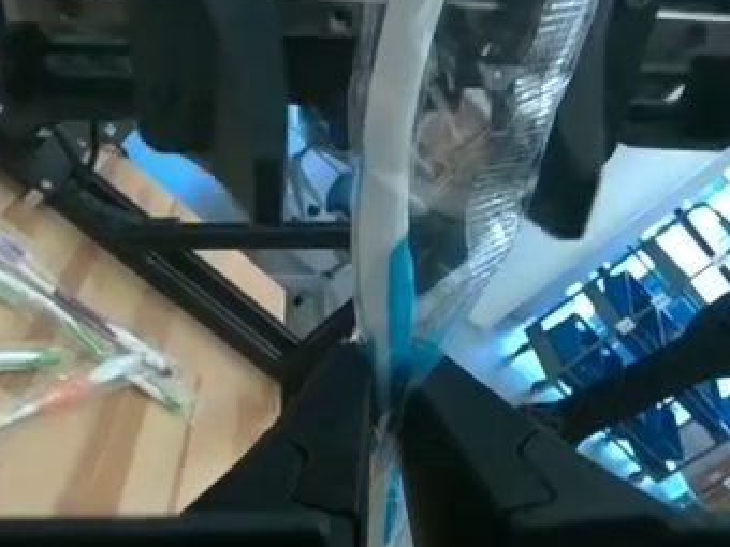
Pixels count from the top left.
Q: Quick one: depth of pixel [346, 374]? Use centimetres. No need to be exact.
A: 9 cm
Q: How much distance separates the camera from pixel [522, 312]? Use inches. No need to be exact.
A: 208 in
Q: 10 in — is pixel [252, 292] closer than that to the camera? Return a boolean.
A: false
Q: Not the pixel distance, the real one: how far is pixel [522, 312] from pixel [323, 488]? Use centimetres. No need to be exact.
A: 537 cm
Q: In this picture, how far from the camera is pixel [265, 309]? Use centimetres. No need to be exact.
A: 76 cm
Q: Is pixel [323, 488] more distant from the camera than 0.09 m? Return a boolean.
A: false
